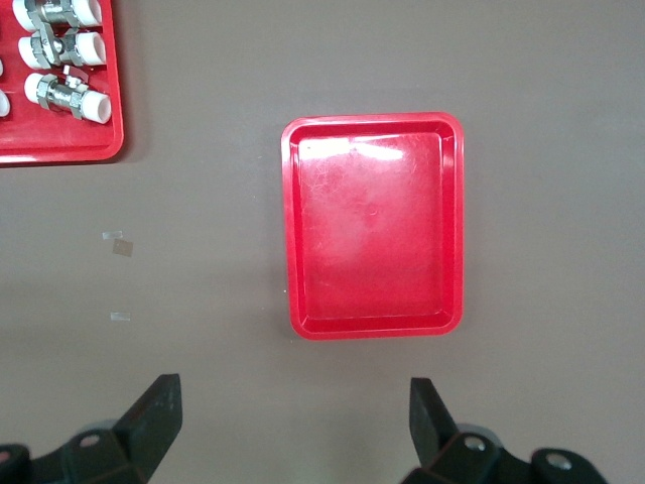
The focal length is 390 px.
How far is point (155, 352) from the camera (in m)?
0.63
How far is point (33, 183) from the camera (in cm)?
59.5
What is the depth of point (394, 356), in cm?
63.5
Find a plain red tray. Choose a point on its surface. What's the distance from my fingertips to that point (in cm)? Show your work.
Where the fingertips would meet: at (299, 385), depth ≈ 16.4 cm
Plain red tray: at (373, 227), depth ≈ 60.6 cm
Ahead = object depth − fingertip depth = 60.6 − 16.4 = 44.2 cm
Right of the fingertips ≈ 8.6 cm
Down from the fingertips ≈ -8.5 cm
Straight-line distance = √(ahead² + right² + down²) = √(44.2² + 8.6² + (-8.5)²) = 45.8 cm
